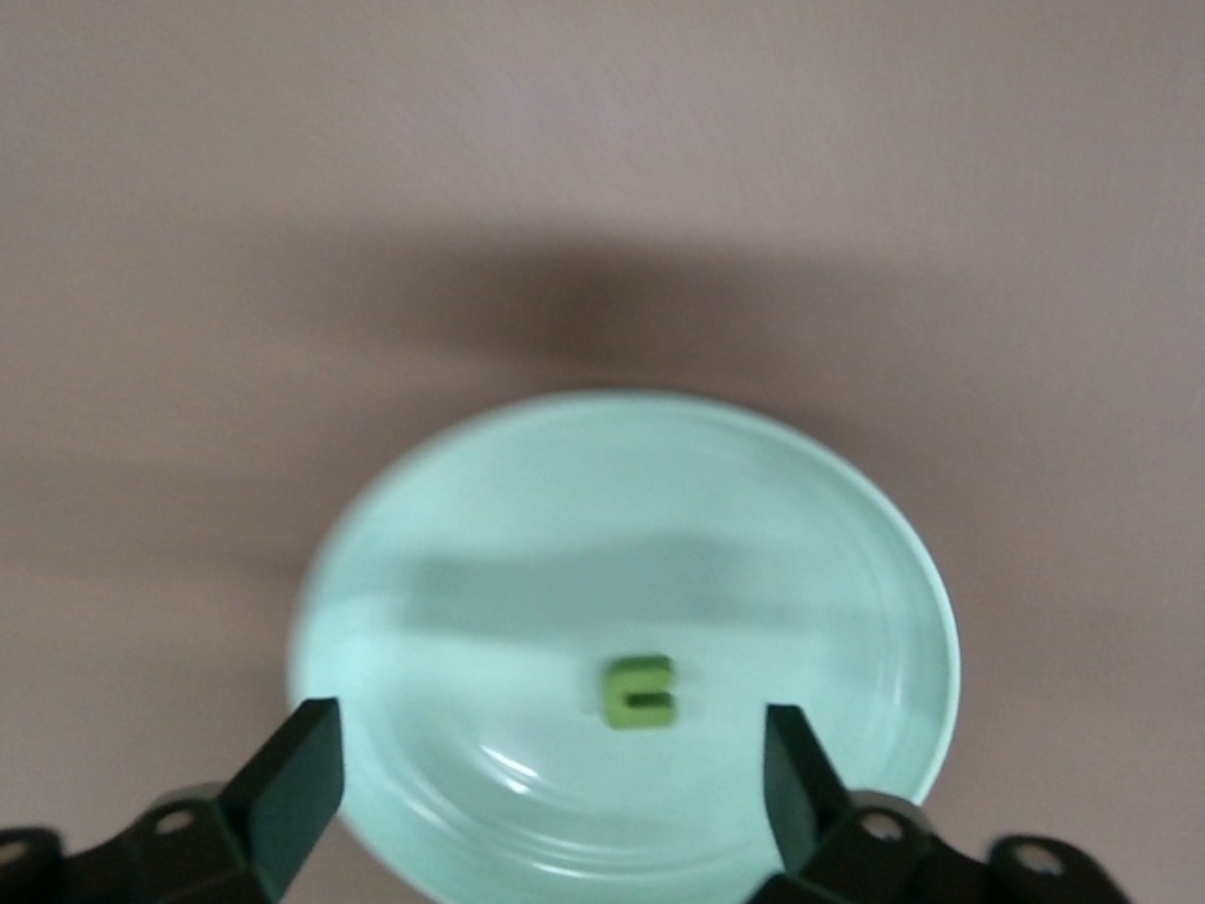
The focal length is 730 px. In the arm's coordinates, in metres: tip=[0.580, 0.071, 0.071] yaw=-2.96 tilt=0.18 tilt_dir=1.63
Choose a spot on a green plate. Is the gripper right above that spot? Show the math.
Green plate: pixel (578, 547)
Going straight down, the gripper lands at: (575, 584)
Offset right in the picture: about 0.001 m
Offset up in the picture: about 0.013 m
Picture right, in the arm's axes = (cos(yaw), sin(yaw)) = (cos(-2.96), sin(-2.96)) = (-0.984, -0.181)
Picture up, in the arm's axes = (-sin(yaw), cos(yaw)) = (0.181, -0.984)
Move = offset right * picture right + offset up * picture up = 0.001 * (-0.984, -0.181) + 0.013 * (0.181, -0.984) = (0.001, -0.013) m
New position = tip + move = (0.580, 0.071) + (0.001, -0.013) = (0.581, 0.058) m
Distance to move = sqrt(0.001^2 + (-0.013)^2) = 0.013 m
Lined up (within 0.02 m)? 0.013 < 0.02, so yes
